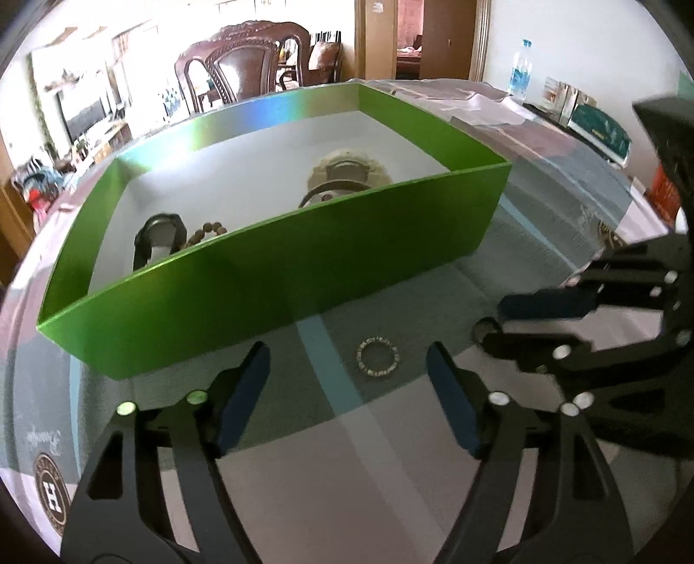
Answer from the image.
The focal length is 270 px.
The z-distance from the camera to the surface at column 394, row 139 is 8.9 inches.
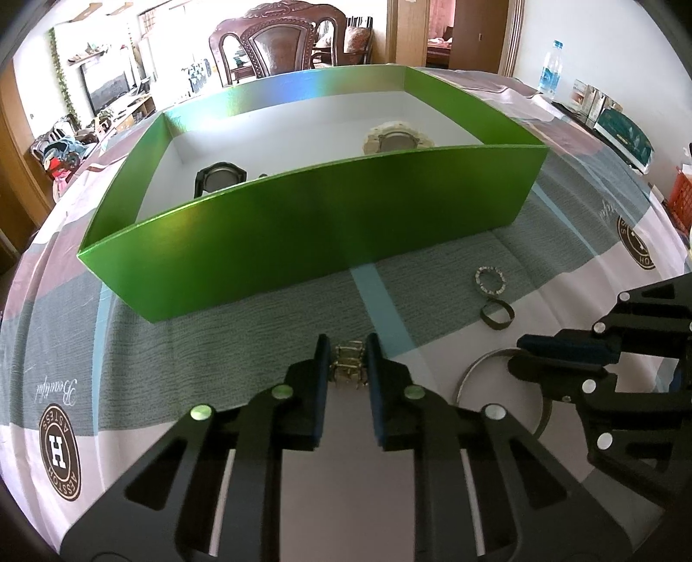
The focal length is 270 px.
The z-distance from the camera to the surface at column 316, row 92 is 9.2 inches.
